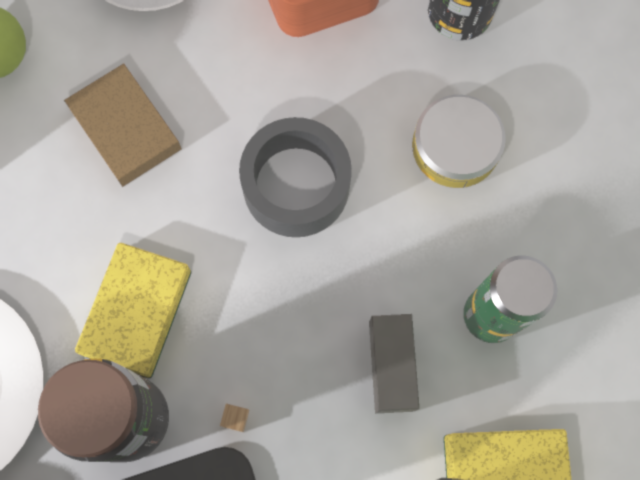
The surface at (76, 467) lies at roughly 785 millimetres from the camera.
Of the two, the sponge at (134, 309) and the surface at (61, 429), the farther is the sponge at (134, 309).
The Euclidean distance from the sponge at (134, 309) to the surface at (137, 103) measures 199 millimetres.
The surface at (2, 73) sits 845 millimetres from the camera.
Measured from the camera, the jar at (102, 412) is 647 millimetres away.
